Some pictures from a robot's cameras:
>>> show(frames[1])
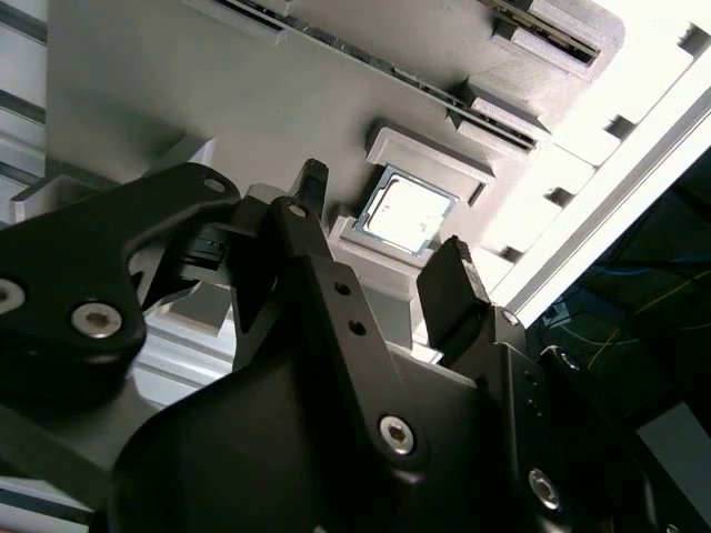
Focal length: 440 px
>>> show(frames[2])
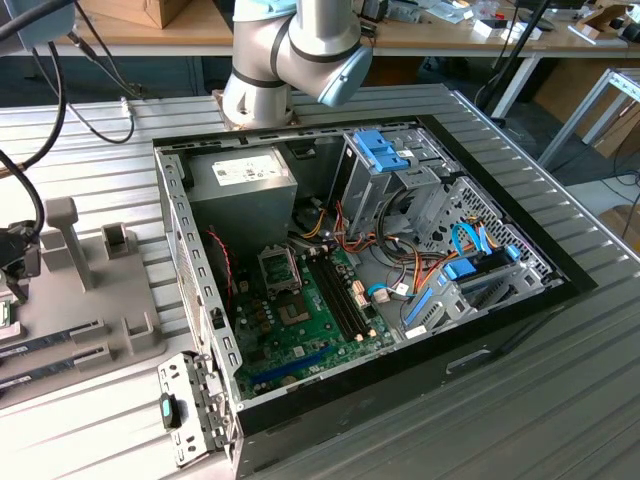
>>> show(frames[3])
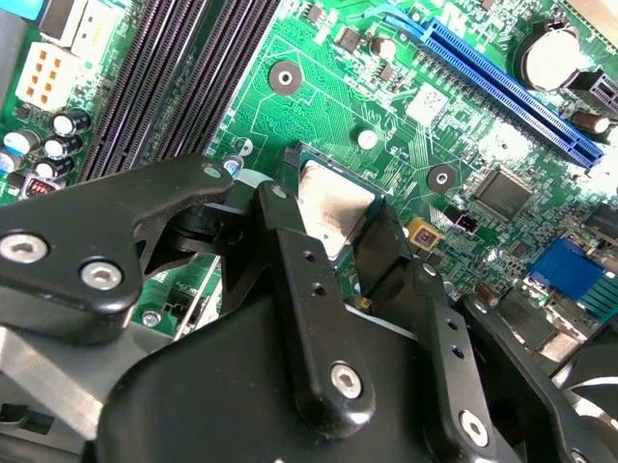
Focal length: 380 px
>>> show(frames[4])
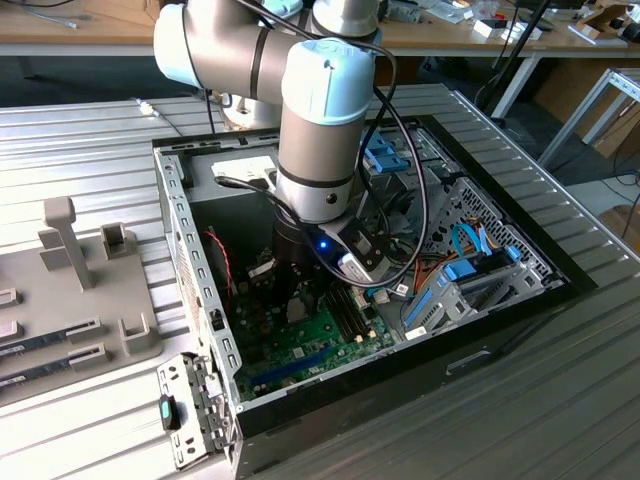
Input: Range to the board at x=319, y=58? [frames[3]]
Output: Around 136 mm.
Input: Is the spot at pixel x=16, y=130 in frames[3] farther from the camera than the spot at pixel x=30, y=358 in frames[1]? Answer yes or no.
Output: Yes.
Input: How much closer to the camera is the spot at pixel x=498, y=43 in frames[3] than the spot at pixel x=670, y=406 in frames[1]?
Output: 1322 mm.
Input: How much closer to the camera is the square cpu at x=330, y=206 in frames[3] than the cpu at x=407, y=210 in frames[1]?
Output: 56 mm.
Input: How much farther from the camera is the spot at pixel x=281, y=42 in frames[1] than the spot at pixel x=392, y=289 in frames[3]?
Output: 59 mm.
